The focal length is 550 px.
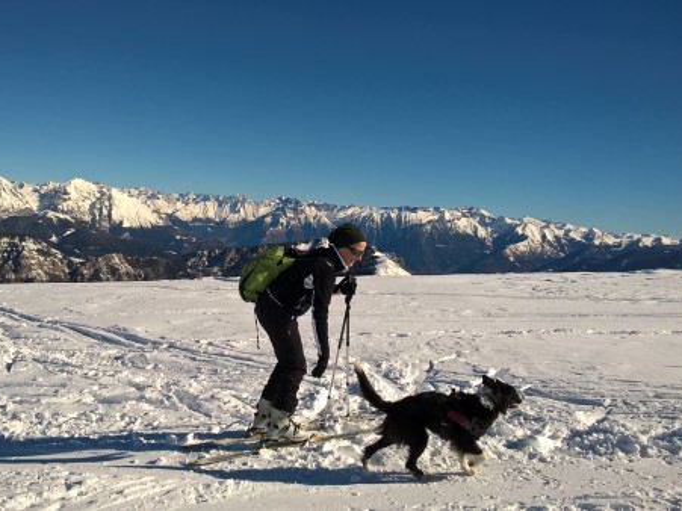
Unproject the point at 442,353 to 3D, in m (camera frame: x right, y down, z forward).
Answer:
(2.39, 2.32, 13.18)

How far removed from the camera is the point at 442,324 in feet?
56.9

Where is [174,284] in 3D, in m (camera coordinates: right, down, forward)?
(-9.42, 1.68, 30.49)

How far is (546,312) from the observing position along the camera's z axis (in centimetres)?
2004

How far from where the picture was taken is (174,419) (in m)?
8.00

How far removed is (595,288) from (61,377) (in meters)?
24.3

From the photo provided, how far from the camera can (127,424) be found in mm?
7715

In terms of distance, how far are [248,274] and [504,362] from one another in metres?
7.69

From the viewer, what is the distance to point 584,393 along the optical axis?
949 cm

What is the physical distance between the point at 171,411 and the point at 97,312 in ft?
43.4

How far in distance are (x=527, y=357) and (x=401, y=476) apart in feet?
24.5

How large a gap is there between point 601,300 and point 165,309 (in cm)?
1751

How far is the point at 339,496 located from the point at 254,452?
137 cm

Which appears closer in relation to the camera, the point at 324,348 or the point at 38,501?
the point at 38,501

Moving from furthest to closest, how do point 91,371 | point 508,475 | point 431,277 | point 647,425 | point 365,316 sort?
point 431,277 > point 365,316 > point 91,371 > point 647,425 > point 508,475

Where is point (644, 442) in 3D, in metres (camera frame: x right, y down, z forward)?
(3.72, 2.30, 6.97)

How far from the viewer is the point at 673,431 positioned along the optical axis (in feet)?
24.2

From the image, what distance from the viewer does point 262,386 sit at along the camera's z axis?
32.8ft

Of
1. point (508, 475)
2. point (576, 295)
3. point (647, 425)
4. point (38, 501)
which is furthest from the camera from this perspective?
point (576, 295)

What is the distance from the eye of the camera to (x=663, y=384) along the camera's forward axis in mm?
10014

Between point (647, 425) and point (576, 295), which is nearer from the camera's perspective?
point (647, 425)

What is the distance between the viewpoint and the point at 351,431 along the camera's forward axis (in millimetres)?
7188

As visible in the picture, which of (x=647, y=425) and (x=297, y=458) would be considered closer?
(x=297, y=458)
